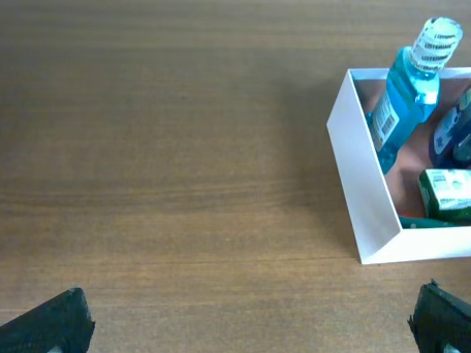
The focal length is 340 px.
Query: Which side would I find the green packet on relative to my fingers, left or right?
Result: right
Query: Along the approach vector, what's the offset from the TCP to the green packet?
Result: 10.1 in
